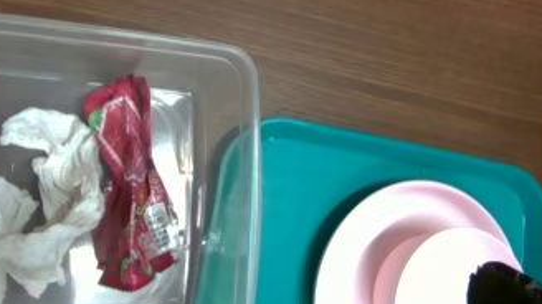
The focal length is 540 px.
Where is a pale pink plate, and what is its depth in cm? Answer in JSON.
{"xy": [413, 209], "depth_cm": 42.9}
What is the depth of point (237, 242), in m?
0.31
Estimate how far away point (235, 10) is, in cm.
43.3
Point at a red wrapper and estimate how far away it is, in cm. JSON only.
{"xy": [134, 235], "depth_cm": 34.3}
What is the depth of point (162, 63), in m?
0.34
